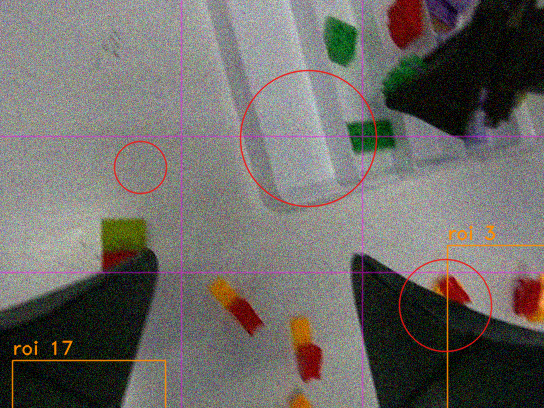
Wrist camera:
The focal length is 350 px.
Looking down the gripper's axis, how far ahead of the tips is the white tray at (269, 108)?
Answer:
About 23.0 cm
